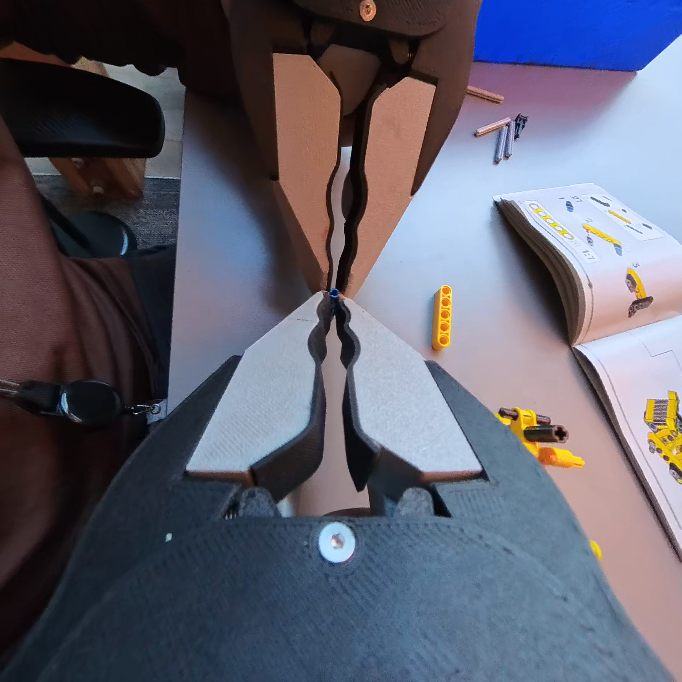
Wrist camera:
Prompt: Tell me how far into the scene the spot at pixel (635, 310) sits, measured from the camera. (Unit: centimetres) Say it as you would aloud.
Response: twenty centimetres

Prompt: Tell me how far into the scene the spot at pixel (36, 608) sits, measured from the camera. (Unit: centimetres) Say it as you would aloud.
Response: twenty centimetres

Prompt: Tell me how far into the scene the spot at pixel (26, 478) sits, measured from the camera. (Unit: centimetres) Say it as you would aloud.
Response: seventeen centimetres

Prompt: Tell me how far into the scene the spot at pixel (224, 583) sits, measured from the camera. (Unit: centimetres) Say it as you would aloud.
Response: five centimetres

Prompt: Tell me how far into the scene the spot at pixel (284, 14) sits, measured from the camera. (Unit: centimetres) Say it as you would aloud.
Response: ten centimetres

Prompt: Tell me how far into the scene the spot at pixel (464, 268) sits, measured from the camera. (Unit: centimetres) Say it as you would aloud.
Response: twenty centimetres

Prompt: How distant is the spot at pixel (284, 14) from the spot at pixel (464, 268)? (Unit: centimetres) Say it as you would aloud.
Response: sixteen centimetres

